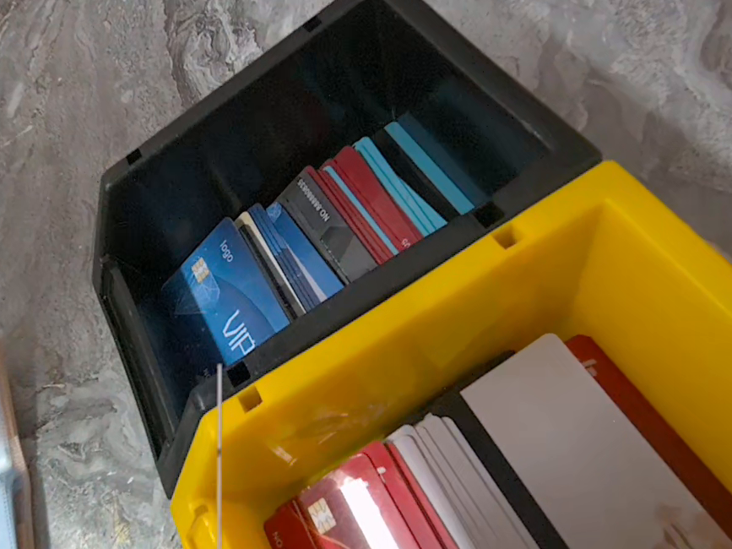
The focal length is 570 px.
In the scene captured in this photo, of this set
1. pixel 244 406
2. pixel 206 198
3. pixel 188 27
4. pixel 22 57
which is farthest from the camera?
pixel 22 57

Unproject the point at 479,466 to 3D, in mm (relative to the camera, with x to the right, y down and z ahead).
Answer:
(37, 64, 212)

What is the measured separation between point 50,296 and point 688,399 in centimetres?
30.4

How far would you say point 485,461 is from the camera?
0.698ft

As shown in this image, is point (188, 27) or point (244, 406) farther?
point (188, 27)

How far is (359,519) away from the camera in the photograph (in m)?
0.212

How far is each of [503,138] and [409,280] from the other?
6.6 centimetres

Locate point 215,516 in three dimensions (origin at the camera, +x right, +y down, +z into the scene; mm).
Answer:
(-54, 82, 190)

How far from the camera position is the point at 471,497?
20.7 cm

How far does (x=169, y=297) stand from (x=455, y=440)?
0.153 m

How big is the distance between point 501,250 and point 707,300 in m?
0.048

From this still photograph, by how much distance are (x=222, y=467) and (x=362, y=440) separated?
65 millimetres

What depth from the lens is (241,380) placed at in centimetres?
18.2

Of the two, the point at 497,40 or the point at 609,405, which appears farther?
the point at 497,40

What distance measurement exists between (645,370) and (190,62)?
0.306 meters

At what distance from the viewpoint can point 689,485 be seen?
0.678 ft

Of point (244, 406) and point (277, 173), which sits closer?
point (244, 406)

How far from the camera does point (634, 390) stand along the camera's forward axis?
0.227 metres

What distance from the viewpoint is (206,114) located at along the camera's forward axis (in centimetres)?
23.5

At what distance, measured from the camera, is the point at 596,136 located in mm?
291

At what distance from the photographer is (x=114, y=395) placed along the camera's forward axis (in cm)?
27.0

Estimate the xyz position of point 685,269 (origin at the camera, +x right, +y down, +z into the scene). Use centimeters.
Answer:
(7.7, 0.0, 17.2)

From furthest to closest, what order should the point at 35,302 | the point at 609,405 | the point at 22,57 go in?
1. the point at 22,57
2. the point at 35,302
3. the point at 609,405
